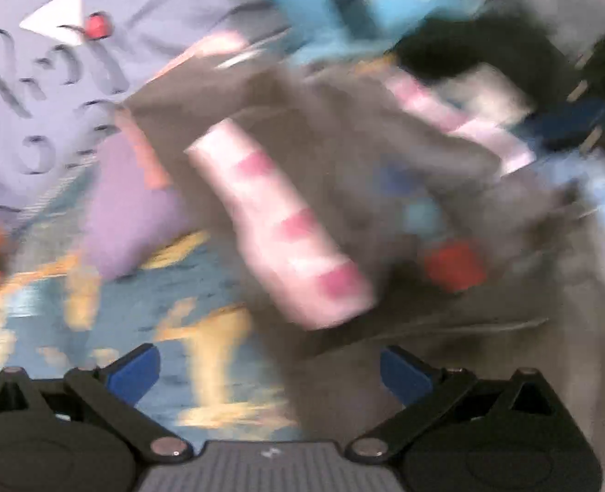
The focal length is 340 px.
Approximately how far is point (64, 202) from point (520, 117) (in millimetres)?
613

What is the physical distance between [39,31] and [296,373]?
1.914 feet

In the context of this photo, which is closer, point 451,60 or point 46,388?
point 46,388

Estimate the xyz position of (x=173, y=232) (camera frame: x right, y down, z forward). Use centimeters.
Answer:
(-11.0, -1.2, 28.5)

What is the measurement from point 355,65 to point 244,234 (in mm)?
325

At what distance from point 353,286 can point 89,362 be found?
10.19 inches

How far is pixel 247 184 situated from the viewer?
0.221 m

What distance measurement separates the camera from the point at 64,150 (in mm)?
447

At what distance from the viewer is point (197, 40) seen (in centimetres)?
44.8

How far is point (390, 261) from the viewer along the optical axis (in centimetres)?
19.4

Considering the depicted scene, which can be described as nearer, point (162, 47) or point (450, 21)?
point (450, 21)

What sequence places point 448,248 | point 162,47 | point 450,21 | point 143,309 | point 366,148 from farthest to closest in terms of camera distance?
point 162,47 > point 450,21 > point 143,309 > point 366,148 > point 448,248

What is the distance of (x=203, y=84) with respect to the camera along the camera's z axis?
246mm

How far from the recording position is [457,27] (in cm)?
32.2

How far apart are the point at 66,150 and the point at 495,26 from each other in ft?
2.051

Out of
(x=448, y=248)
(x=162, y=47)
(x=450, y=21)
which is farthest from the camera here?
(x=162, y=47)

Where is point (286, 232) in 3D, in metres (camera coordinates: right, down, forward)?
(-0.009, -0.008, 0.209)

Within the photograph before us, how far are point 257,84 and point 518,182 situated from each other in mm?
203

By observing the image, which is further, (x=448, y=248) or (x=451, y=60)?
(x=451, y=60)

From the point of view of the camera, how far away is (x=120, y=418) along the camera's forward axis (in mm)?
63

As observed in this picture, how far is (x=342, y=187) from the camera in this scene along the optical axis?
211 mm

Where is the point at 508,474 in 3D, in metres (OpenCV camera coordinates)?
(0.039, 0.041, 0.045)

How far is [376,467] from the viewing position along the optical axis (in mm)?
53
